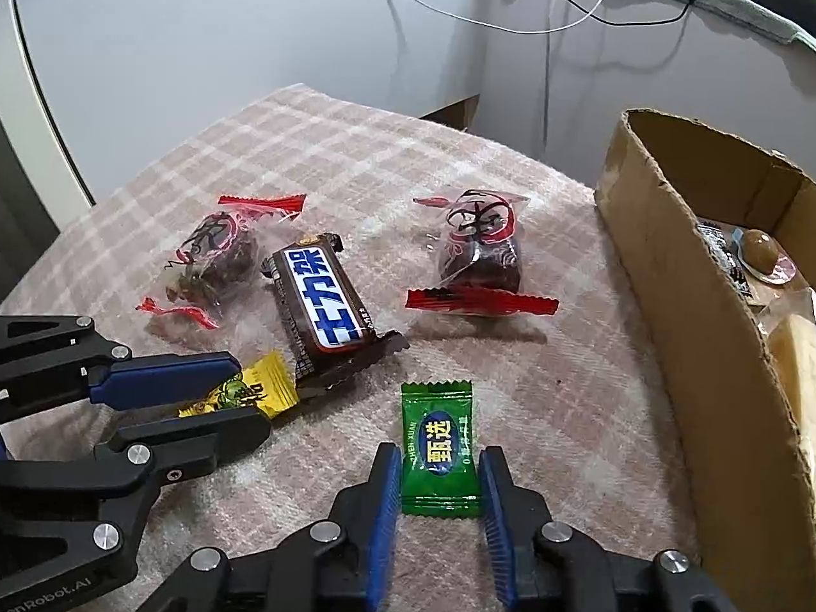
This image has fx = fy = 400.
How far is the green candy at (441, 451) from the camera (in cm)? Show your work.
Real size ~ 4.4 cm
Opposite edges: (441, 382), (441, 517)
Apparent size = 517 - 382 = 135 px
Distance from the camera = focal length * real size / apparent size = 400 * 4.4 / 135 = 13.0 cm
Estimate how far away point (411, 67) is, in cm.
44.1
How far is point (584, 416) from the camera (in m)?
0.13
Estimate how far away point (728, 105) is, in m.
0.33
